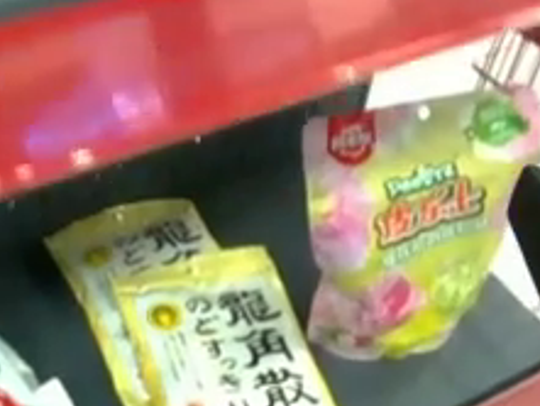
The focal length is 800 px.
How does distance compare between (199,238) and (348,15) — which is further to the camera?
(199,238)

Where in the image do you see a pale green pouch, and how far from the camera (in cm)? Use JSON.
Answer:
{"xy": [416, 226], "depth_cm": 56.9}

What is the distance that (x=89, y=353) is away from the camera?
59.6cm

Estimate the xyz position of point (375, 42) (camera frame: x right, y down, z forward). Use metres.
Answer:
(0.029, -0.046, 0.242)

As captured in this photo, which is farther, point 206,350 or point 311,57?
point 206,350

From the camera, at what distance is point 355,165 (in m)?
0.54

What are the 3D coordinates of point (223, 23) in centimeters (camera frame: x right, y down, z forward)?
(-1.3, -4.7, 21.2)

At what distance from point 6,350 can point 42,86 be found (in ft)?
1.46

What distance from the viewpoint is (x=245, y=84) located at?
22.1cm

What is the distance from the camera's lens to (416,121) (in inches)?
21.59

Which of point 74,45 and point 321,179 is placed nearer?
point 74,45

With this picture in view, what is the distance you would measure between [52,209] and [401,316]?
0.29 meters

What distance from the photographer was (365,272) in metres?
0.57

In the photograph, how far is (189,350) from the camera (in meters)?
0.58

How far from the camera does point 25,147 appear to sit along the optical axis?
19.1cm

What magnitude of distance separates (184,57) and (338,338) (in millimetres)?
440

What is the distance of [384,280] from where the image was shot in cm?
57.9

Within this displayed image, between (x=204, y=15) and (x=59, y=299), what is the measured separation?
18.27 inches
